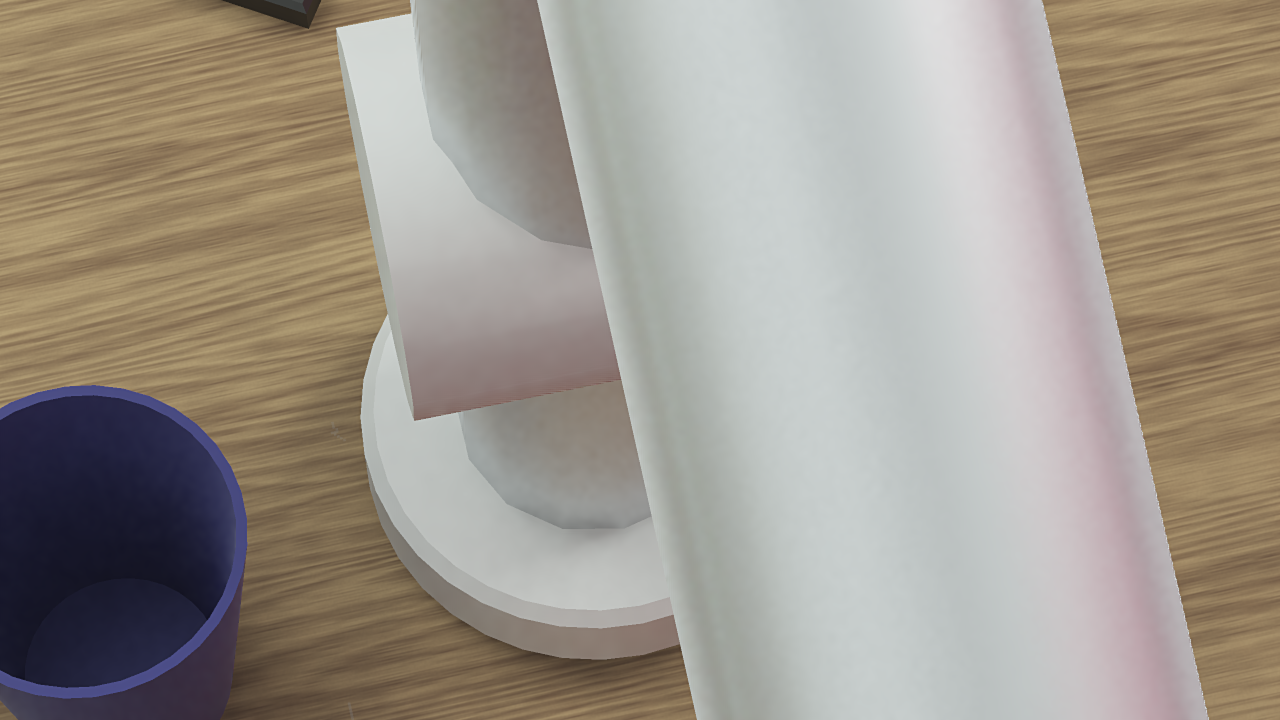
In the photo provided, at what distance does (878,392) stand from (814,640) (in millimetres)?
39

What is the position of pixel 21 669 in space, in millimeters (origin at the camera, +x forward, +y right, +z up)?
(1318, -180, -90)

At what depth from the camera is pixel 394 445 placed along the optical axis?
131.6 centimetres

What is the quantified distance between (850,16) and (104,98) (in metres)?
0.737

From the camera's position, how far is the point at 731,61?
0.692 m

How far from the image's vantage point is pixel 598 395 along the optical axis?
1.215m

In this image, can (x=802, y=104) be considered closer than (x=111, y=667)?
Yes

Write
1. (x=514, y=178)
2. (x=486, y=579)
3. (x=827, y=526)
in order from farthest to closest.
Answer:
(x=486, y=579) → (x=514, y=178) → (x=827, y=526)

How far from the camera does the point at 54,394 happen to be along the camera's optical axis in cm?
124.1

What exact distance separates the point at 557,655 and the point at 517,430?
0.098 m

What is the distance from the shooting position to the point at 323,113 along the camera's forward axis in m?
1.397

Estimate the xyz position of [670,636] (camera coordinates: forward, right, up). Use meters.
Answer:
(1.316, 0.009, -0.080)

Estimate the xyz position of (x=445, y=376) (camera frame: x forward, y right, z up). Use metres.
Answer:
(1.152, -0.049, -0.004)

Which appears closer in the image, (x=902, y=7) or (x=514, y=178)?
(x=902, y=7)

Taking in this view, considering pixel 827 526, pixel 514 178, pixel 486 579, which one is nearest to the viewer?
pixel 827 526

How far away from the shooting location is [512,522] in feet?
4.287

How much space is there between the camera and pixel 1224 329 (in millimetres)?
1368

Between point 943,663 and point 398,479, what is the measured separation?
2.105 feet

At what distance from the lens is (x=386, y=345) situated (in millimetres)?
1329

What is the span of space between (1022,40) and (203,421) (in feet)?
2.235

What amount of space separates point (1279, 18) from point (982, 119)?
732mm

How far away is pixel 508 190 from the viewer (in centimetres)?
111.9
